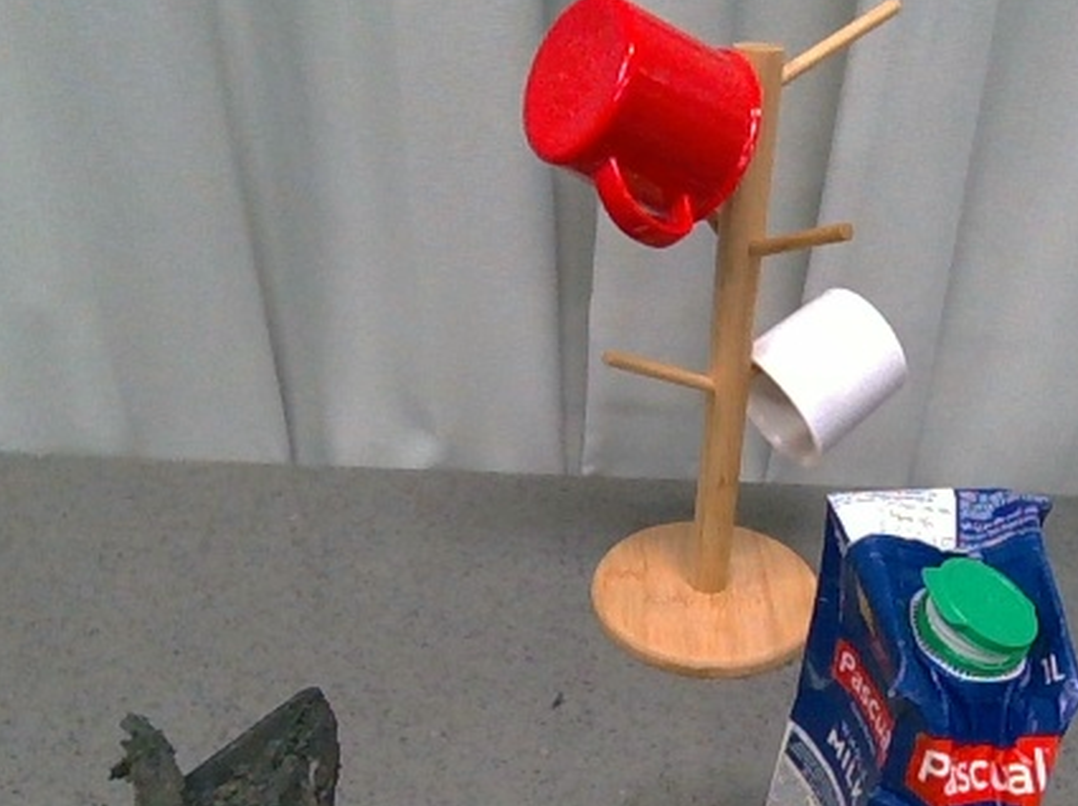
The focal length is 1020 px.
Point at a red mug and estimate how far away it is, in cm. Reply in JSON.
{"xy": [640, 107], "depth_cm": 37.2}
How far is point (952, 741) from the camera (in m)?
0.26
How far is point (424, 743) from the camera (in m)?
0.48
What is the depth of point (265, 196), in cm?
60.4
